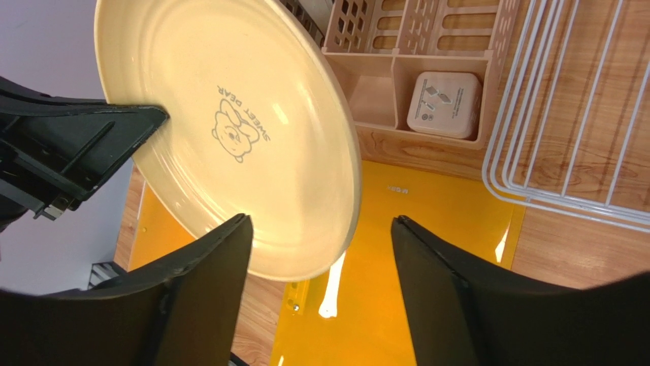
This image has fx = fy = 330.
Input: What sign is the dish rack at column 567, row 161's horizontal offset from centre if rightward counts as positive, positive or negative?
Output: Positive.
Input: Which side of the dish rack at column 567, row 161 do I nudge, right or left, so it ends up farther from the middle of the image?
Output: Left.
